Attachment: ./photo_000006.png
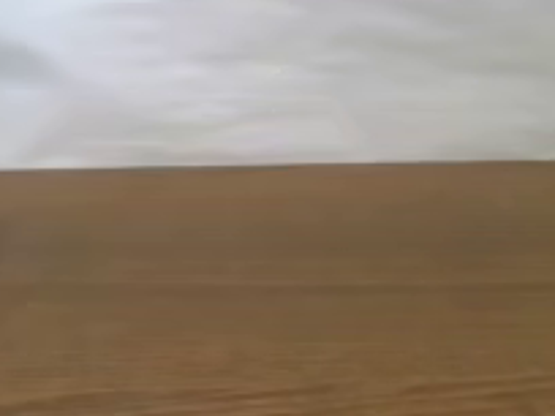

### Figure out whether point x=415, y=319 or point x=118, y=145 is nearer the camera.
point x=415, y=319

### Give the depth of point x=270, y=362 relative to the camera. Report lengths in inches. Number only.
16.6

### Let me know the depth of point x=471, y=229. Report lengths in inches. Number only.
21.6

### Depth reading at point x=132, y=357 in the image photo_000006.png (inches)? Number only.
16.8

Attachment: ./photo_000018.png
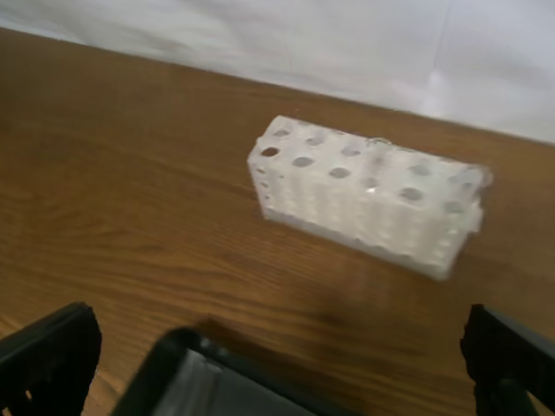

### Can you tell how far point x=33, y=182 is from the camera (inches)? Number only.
18.3

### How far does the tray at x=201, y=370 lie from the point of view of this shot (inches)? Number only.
12.0

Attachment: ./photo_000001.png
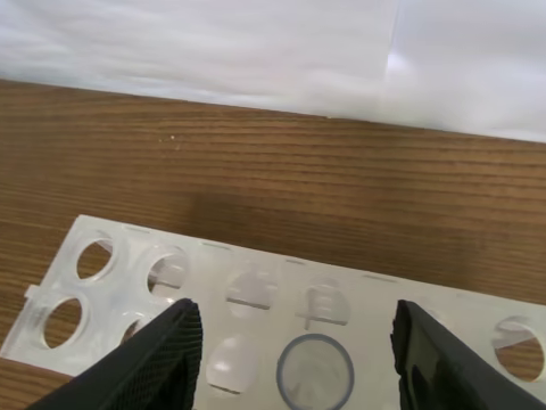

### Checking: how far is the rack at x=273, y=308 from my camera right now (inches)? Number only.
5.0

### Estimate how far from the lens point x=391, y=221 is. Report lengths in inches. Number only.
9.2

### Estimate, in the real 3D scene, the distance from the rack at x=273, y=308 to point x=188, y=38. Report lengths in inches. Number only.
7.9

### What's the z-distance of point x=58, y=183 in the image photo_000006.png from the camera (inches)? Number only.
23.9

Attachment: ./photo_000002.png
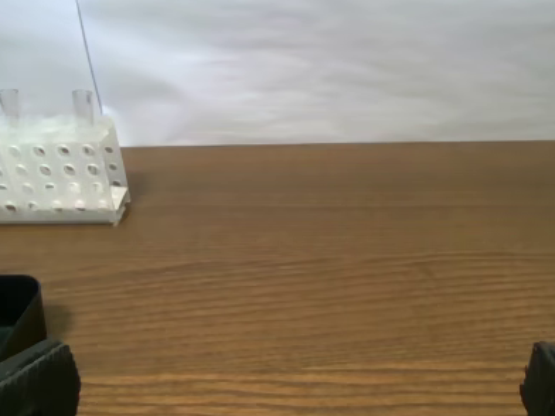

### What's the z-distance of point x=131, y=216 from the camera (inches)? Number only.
18.9

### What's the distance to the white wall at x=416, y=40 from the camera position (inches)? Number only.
22.3

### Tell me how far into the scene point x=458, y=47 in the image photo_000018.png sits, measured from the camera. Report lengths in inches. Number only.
14.2

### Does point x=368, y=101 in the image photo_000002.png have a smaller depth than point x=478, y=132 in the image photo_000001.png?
No.

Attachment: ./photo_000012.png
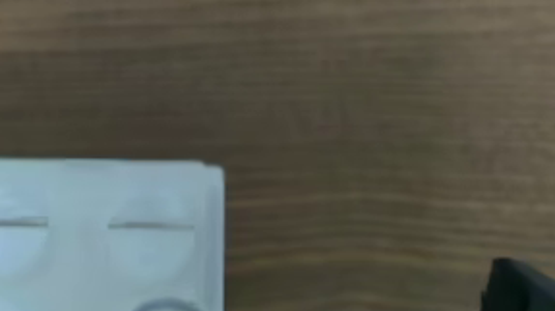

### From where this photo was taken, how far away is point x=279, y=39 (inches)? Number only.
9.8

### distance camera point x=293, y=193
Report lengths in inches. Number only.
9.2

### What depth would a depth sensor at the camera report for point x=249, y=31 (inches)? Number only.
9.7

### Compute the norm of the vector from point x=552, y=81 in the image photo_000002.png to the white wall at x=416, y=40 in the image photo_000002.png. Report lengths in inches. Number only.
7.6

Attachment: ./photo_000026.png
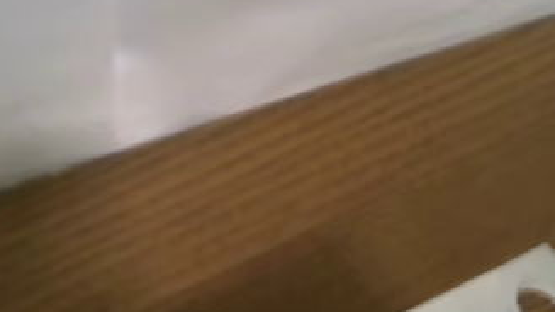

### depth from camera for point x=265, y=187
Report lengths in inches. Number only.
10.4

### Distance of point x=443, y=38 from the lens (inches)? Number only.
13.7

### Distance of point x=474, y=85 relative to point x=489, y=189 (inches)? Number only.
3.1

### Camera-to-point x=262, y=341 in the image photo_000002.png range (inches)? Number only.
12.9

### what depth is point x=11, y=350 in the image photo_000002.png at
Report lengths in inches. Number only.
11.1

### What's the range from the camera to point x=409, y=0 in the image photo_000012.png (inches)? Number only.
10.2

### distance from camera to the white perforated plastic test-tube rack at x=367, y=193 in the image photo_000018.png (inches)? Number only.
11.4

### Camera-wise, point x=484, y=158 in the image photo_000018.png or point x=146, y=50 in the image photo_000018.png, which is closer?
point x=484, y=158 in the image photo_000018.png

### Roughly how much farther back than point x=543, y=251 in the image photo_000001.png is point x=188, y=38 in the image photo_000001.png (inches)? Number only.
1.6

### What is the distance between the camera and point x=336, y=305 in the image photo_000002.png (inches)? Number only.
14.1

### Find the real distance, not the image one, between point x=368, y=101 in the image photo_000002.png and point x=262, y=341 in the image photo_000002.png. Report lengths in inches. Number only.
15.2

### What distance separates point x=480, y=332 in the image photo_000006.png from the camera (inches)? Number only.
17.6

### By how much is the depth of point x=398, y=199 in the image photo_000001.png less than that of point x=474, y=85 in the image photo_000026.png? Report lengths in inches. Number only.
3.9

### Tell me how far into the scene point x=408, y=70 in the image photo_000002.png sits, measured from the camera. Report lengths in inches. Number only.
23.0

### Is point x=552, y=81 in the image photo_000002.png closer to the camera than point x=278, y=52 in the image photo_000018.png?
No.

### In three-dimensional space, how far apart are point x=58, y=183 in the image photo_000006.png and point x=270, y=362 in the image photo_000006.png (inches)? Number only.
9.9

